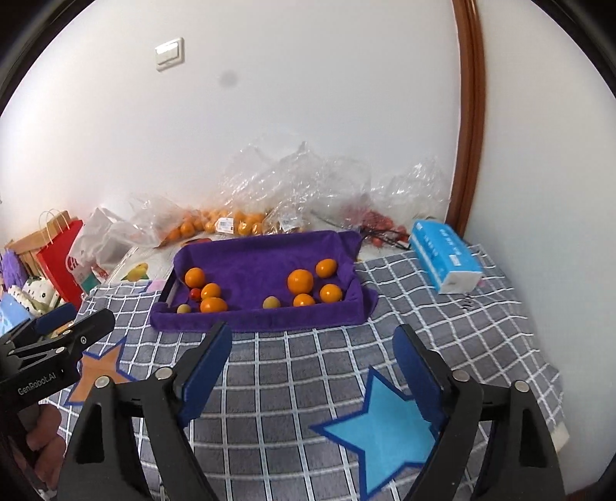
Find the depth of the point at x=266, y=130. 51.1 centimeters.
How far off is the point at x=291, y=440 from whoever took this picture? 20.2 centimeters.
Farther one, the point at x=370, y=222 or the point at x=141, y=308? The point at x=370, y=222.
